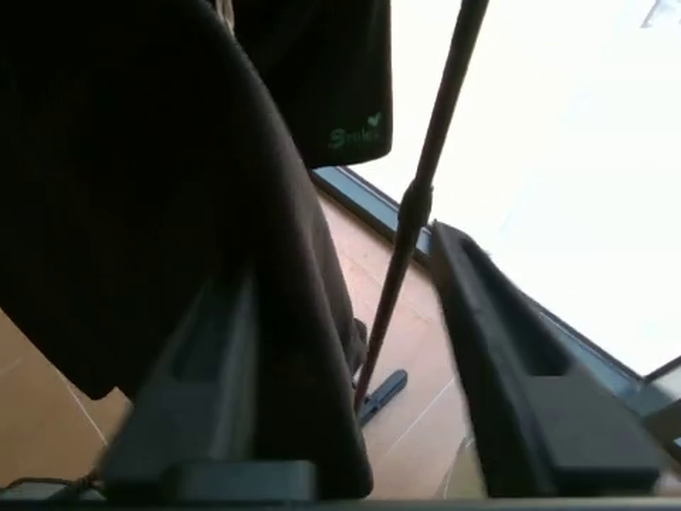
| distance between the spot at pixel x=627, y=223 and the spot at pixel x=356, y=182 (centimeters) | 83.2 |
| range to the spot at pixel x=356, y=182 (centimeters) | 164.1 |
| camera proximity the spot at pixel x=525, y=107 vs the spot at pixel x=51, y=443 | spot at pixel x=51, y=443 |
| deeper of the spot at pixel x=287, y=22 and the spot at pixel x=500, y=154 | spot at pixel x=500, y=154 |
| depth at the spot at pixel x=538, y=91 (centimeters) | 113.5 |
